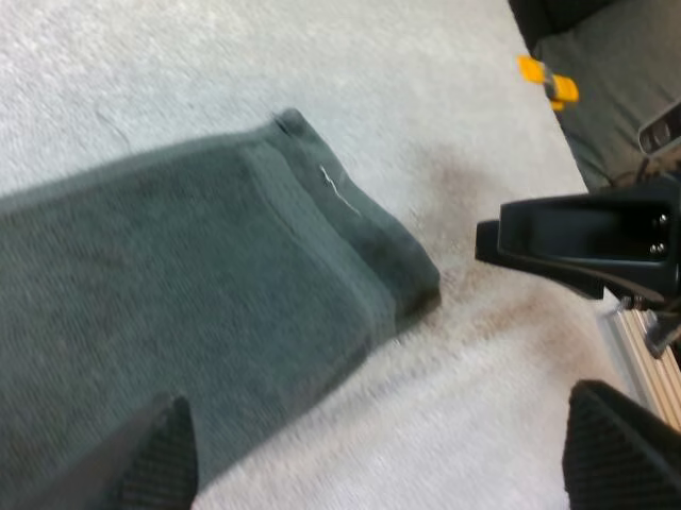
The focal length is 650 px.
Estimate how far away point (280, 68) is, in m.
0.393
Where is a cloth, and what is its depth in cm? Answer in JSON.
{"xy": [220, 271], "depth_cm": 30.6}
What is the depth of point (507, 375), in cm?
43.3
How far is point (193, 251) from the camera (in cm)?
30.0
